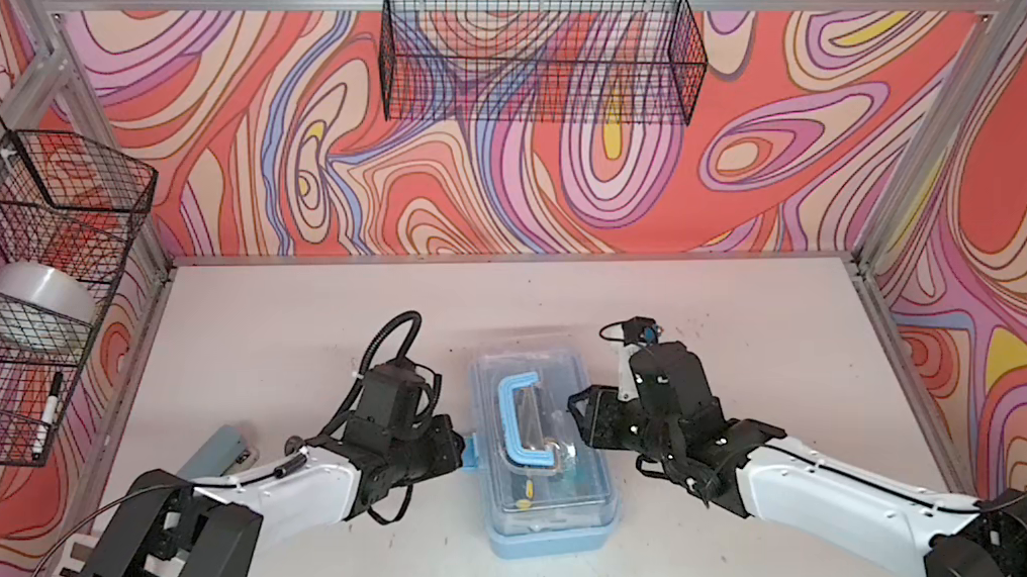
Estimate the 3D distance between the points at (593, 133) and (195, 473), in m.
0.733
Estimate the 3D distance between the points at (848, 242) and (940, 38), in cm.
37.7
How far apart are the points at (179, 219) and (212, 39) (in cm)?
33.4
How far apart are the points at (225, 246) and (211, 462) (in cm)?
45.2
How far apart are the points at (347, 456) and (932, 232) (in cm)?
95.2
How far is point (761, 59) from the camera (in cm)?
102.9
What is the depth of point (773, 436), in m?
0.653
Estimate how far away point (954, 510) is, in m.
0.497
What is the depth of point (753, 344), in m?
1.134
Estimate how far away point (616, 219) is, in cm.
122.8
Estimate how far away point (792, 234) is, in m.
1.270
